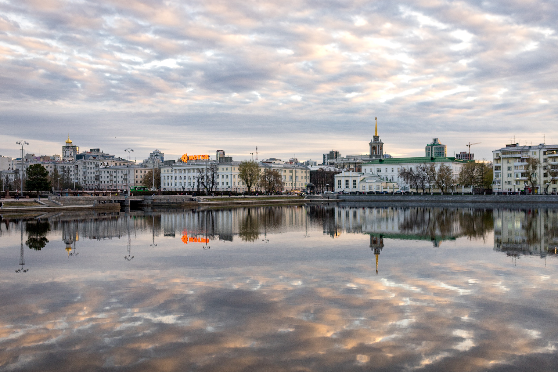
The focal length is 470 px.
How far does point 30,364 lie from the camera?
10.3 m

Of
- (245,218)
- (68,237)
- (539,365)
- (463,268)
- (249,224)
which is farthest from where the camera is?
(245,218)

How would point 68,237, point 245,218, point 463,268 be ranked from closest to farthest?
point 463,268
point 68,237
point 245,218

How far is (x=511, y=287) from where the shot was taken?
17194mm

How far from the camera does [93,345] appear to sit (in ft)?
37.0

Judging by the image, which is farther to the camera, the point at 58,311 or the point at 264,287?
the point at 264,287

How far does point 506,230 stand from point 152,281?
3253cm

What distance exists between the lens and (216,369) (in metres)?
10.00

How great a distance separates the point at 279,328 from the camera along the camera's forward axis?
40.9 feet

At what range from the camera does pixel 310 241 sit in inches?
1279

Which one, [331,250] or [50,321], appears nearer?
[50,321]

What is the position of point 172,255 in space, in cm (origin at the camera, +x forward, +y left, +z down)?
(2608, 598, 388)

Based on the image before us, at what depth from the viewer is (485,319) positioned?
13.2 meters

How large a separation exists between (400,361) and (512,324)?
174 inches

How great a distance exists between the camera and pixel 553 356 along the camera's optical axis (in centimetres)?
1053

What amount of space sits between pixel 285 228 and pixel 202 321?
101 ft

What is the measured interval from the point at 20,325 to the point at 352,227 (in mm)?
34444

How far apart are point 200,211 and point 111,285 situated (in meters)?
60.1

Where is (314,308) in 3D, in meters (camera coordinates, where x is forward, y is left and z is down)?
(14.32, -1.08, 3.76)

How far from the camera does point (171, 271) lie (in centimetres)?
2080

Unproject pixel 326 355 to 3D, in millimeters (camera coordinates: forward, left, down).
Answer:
(10662, -1084, 3885)

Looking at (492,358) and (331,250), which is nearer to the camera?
(492,358)

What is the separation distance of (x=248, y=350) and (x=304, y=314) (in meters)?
3.12
